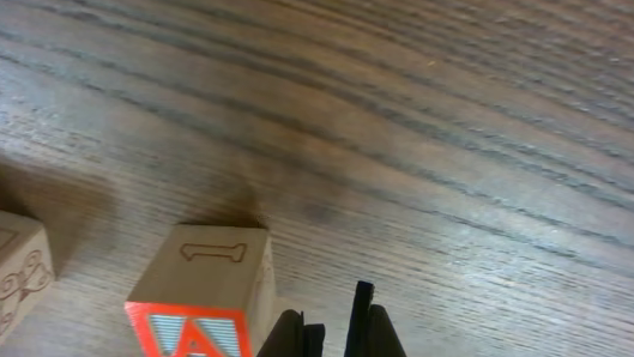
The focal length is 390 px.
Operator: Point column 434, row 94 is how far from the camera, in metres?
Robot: 0.089
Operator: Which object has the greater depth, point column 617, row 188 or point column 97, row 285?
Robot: point column 97, row 285
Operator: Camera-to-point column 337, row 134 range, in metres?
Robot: 0.096
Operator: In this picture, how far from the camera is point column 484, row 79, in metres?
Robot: 0.087
